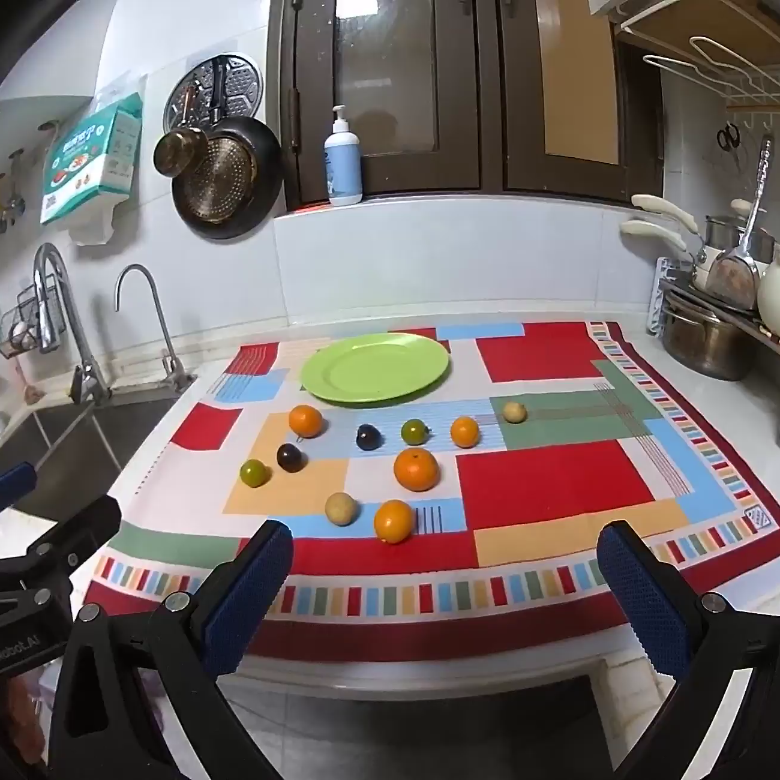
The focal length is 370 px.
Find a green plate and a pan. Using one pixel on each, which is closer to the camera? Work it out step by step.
Green plate: at (381, 366), depth ≈ 54.7 cm
Pan: at (231, 191), depth ≈ 44.3 cm
Compare the depths: 44.3 < 54.7
Answer: pan
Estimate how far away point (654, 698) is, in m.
0.16
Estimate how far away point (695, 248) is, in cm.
50.9
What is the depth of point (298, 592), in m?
0.24
